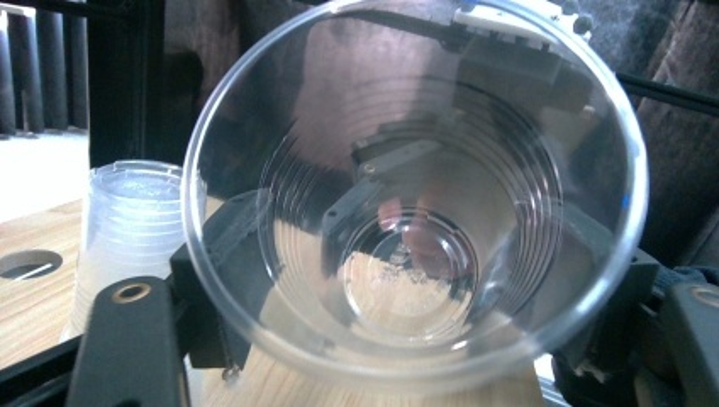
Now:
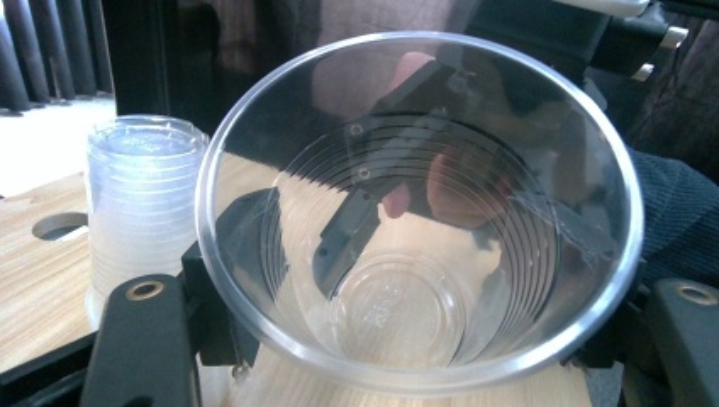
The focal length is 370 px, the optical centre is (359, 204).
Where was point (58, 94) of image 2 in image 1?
[26, 126]
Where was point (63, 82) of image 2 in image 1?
[33, 115]
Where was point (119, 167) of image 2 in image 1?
[119, 208]
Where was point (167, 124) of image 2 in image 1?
[167, 171]
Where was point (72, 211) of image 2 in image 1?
[38, 248]
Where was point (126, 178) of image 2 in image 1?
[125, 220]
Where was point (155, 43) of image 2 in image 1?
[137, 84]
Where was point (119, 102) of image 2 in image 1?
[94, 139]
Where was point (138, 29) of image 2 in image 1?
[121, 70]
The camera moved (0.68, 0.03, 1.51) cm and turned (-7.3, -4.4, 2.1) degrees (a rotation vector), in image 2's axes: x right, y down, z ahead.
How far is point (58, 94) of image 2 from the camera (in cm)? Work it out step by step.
In image 1: (26, 126)
Lens distortion: small
With the camera's turn undone = (26, 126) rotated by (7.3, 4.4, -2.1) degrees = (61, 93)
Parallax in x = 61 - 58 = 3 px, too small to triangulate
Depth by eye ≈ 198.4 cm
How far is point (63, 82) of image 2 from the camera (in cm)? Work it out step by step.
In image 1: (33, 115)
Lens distortion: small
With the camera's turn undone = (33, 115) rotated by (7.3, 4.4, -2.1) degrees = (66, 82)
Parallax in x = 66 - 63 = 3 px, too small to triangulate
Depth by eye ≈ 196.3 cm
